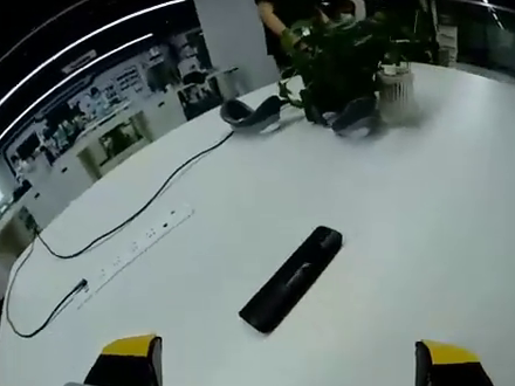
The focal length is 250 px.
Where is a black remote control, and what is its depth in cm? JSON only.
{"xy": [293, 277], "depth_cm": 26.6}
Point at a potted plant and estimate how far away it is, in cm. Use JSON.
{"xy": [349, 53], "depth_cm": 45.1}
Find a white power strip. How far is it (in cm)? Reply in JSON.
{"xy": [138, 252], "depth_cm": 36.5}
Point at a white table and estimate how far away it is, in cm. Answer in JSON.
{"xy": [443, 211], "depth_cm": 30.4}
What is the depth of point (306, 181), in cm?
41.1
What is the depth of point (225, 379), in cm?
20.1
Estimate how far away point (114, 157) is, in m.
2.075
